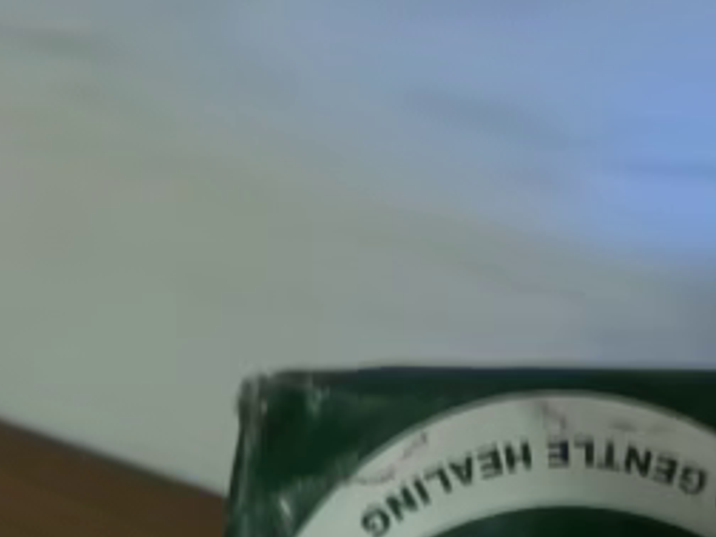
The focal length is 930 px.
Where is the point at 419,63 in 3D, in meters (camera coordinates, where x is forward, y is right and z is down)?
(0.172, 0.012, -0.037)

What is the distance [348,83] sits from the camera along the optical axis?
18.2 cm

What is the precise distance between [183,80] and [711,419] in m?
0.153

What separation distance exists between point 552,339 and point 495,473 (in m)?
0.118

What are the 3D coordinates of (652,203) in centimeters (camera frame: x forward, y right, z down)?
(16.1, 5.3, -1.2)

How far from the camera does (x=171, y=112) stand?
0.211 meters

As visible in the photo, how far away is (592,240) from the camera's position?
172 mm

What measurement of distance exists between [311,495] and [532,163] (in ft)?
0.342

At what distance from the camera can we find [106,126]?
0.733 ft

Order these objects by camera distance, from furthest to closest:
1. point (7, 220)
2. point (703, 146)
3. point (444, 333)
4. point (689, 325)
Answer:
point (7, 220), point (444, 333), point (689, 325), point (703, 146)

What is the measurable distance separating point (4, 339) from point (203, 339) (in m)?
0.083

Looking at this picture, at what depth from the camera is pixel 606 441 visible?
75mm

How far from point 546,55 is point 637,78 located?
0.64 inches

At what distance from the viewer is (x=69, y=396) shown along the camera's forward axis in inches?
11.93

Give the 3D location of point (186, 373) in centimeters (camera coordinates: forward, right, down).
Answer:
(26.4, -4.6, 2.9)

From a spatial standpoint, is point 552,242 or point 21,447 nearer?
point 552,242

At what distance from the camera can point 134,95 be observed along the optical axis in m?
0.213

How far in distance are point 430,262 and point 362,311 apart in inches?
1.01

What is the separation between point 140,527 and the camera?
0.971 ft

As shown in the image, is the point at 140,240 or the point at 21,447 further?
the point at 21,447

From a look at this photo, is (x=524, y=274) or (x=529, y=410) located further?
(x=524, y=274)

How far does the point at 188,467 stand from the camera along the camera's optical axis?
0.975 ft

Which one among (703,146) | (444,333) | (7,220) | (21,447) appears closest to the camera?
(703,146)
